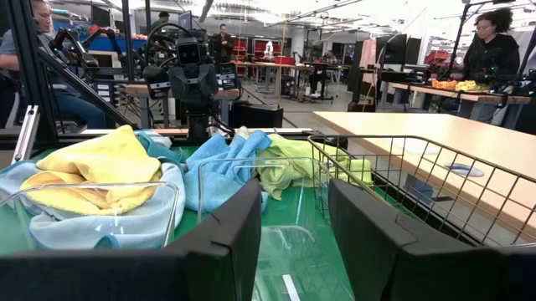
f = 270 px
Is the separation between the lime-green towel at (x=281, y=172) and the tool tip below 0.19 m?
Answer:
no
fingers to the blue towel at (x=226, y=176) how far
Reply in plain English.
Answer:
It's 0.393 m.
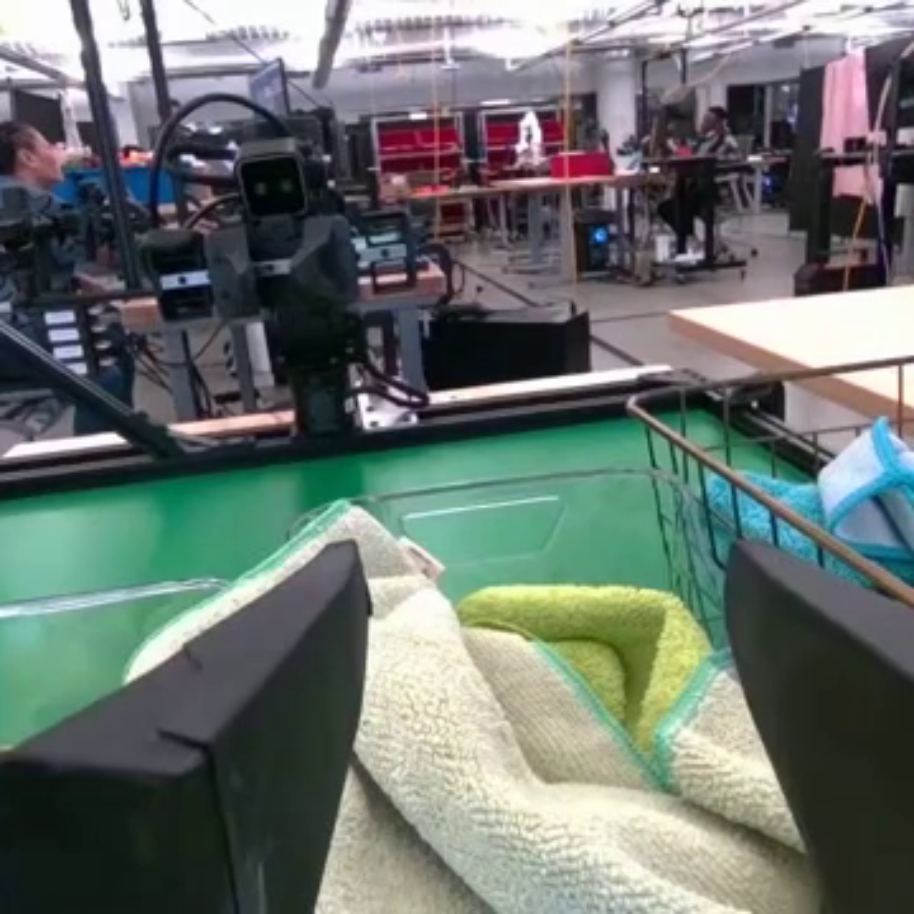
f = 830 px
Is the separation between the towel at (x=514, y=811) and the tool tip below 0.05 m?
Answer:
no
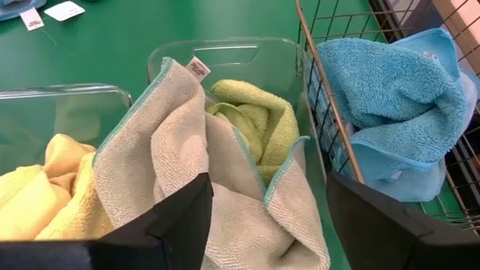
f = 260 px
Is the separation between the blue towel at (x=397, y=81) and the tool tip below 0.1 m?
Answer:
no
